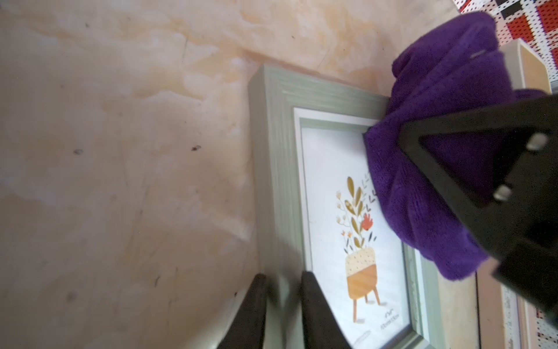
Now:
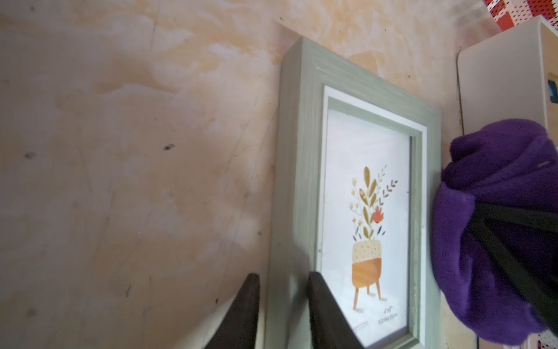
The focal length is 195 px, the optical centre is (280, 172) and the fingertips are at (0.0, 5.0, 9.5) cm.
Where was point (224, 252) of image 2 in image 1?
[242, 247]
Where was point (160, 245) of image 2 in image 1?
[186, 238]
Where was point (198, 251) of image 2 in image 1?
[220, 245]
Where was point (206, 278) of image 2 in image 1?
[226, 271]
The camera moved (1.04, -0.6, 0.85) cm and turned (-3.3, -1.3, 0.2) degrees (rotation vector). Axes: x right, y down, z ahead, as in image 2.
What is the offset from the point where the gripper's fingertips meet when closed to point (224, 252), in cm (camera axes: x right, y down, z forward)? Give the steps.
In image 1: (242, 247)
Lens distortion: small
Corrected for the turn = (242, 247) rotated by (3.3, 1.3, -0.2) degrees = (248, 234)
Shift in x = 248 - 224 = 24 px
Pixels from centre = 248 - 280 = -32 px
Depth = (focal length · move right - pixels from centre · move ahead) / shift = (195 · 1.04 - (-32) · 0.85) / 24 = (202.8 - (-27.2)) / 24 = 230 / 24 = 9.6 cm
Right of the camera ≈ -2.7 cm
Down from the camera ≈ 3.7 cm
From the fingertips = (right, down, depth) - fingertips = (-2.7, 3.7, 9.6) - (0.0, 5.0, 9.5) = (-2.7, -1.3, 0.1) cm
If I closed now, would that point be between the fingertips? maybe
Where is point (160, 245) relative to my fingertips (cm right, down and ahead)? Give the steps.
In image 1: (186, 238)
Lens distortion: small
Corrected for the turn = (186, 238) rotated by (3.3, 1.3, -0.2) degrees = (193, 225)
Shift in x = 193 - 160 = 33 px
Pixels from centre = 193 - 280 = -87 px
Depth = (focal length · move right - pixels from centre · move ahead) / shift = (195 · 1.04 - (-87) · 0.85) / 33 = (202.8 - (-73.95)) / 33 = 276.75 / 33 = 8.4 cm
Right of the camera ≈ -5.1 cm
Down from the camera ≈ 2.9 cm
From the fingertips = (right, down, depth) - fingertips = (-5.1, 2.9, 8.4) - (0.0, 5.0, 9.5) = (-5.1, -2.1, -1.1) cm
If I closed now, would that point be between the fingertips? no
